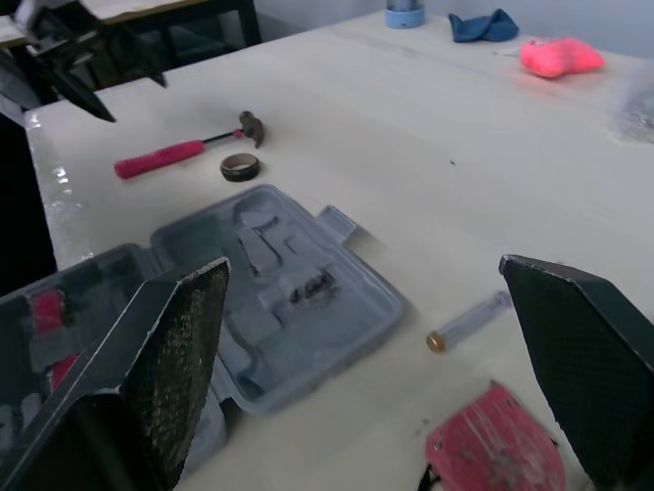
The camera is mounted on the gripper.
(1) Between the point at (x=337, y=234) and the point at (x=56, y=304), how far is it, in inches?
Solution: I'd say 8.9 inches.
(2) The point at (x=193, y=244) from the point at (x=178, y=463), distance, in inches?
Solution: 11.7 inches or so.
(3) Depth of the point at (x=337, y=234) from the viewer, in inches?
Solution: Around 12.9 inches.
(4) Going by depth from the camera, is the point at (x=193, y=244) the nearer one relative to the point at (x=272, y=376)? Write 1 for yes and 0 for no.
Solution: 0
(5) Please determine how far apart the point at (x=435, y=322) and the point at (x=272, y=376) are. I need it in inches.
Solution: 4.5 inches or so.
